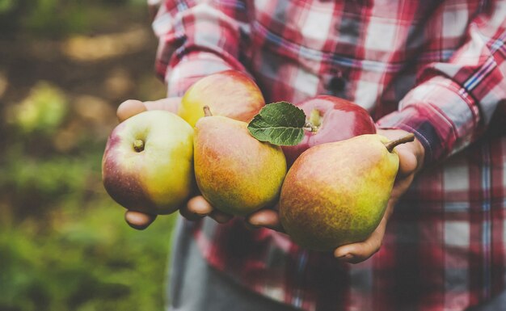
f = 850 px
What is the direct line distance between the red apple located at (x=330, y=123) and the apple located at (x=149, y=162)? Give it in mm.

130 mm.

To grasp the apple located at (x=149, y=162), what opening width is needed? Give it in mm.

73 mm.

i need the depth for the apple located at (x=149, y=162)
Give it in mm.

598 mm.

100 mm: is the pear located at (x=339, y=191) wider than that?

No.

